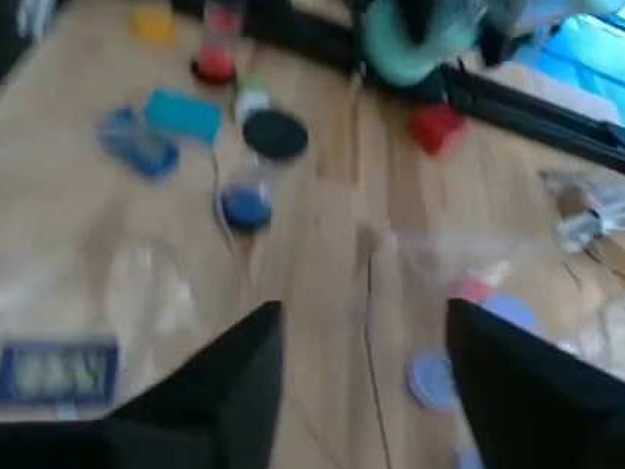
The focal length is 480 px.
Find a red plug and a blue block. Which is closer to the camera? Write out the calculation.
Red plug: at (435, 124), depth ~ 53.3 cm
Blue block: at (184, 115), depth ~ 42.7 cm
Depths: 42.7 < 53.3
Closer to the camera: blue block
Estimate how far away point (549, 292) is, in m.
0.48
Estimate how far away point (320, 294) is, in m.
0.39
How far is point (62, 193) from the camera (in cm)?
35.6
